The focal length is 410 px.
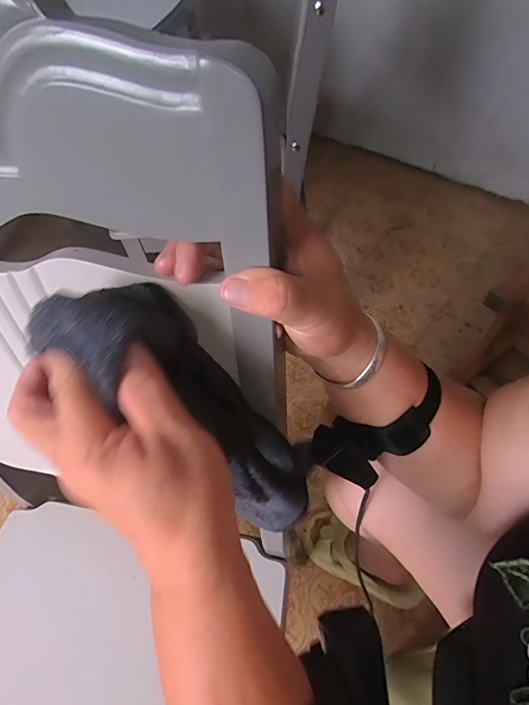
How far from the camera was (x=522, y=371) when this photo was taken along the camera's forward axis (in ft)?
3.44

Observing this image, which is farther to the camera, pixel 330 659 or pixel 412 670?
pixel 412 670

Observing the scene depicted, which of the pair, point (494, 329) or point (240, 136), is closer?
point (240, 136)

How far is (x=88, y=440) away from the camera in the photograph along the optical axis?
0.630 feet

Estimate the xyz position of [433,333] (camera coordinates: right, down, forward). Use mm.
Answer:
(440, -49, 1077)

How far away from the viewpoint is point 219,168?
189mm

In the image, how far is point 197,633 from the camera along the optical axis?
0.19m

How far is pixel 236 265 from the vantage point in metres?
0.22

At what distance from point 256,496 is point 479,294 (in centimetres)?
103.9

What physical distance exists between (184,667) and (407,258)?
1209 millimetres

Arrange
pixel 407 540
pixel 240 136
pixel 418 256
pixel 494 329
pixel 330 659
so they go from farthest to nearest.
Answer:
pixel 418 256
pixel 494 329
pixel 407 540
pixel 330 659
pixel 240 136

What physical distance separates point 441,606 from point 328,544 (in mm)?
367

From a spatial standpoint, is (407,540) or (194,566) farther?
(407,540)

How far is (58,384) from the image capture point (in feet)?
0.67

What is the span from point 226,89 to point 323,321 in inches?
4.81

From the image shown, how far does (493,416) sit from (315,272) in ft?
0.65

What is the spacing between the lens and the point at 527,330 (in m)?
0.98

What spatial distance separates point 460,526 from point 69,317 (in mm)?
375

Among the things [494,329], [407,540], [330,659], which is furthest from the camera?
[494,329]

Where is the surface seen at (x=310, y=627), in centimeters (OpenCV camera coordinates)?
(8.8, 52.7, 79.3)

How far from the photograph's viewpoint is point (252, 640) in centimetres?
19.5

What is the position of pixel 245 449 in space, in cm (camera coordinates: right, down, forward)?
(-1.4, 7.2, 30.7)

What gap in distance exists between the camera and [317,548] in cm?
83.8
